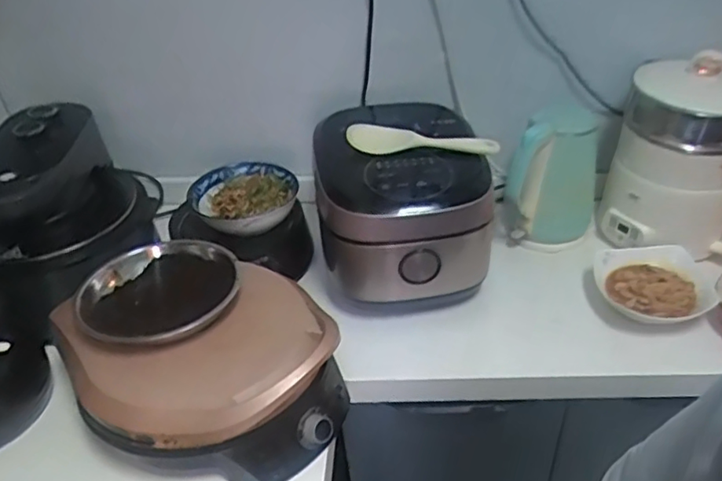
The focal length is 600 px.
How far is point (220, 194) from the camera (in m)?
0.952
